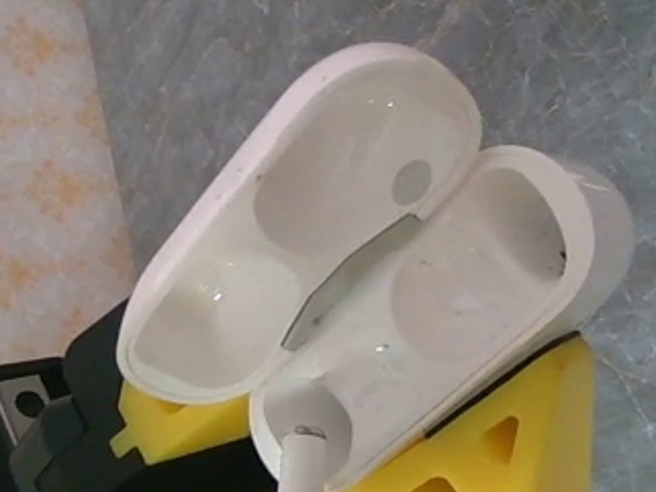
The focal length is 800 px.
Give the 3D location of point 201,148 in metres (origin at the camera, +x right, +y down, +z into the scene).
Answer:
(-0.093, -0.072, 0.590)

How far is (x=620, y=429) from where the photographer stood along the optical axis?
13.30 inches

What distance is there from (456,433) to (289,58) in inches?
16.01

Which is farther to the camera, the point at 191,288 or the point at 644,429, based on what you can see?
the point at 644,429

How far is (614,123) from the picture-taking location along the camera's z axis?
31.8 centimetres

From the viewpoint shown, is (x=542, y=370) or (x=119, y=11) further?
(x=119, y=11)

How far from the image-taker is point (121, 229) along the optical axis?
0.80 m

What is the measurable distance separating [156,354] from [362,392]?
29 mm

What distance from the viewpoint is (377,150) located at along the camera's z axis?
0.10m

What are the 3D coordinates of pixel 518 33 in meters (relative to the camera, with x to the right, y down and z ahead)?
(0.084, -0.094, 0.349)

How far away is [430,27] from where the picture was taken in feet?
1.28

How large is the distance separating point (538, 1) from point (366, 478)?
27.8cm

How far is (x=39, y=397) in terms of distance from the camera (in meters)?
0.16

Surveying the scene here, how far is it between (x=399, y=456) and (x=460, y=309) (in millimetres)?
24

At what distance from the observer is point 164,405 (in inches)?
4.95

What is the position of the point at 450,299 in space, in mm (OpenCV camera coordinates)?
(16, 7, 103)

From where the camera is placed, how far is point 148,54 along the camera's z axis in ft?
2.08

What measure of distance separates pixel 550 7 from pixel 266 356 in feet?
0.89

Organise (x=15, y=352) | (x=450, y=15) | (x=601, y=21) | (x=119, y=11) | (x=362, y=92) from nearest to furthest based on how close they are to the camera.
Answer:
(x=362, y=92), (x=601, y=21), (x=450, y=15), (x=119, y=11), (x=15, y=352)

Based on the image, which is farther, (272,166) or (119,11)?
(119,11)

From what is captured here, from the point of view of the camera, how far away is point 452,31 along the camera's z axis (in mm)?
380

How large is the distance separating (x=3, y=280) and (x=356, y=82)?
706mm

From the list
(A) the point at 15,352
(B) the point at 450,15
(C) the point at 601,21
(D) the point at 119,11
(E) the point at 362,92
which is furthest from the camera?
(A) the point at 15,352
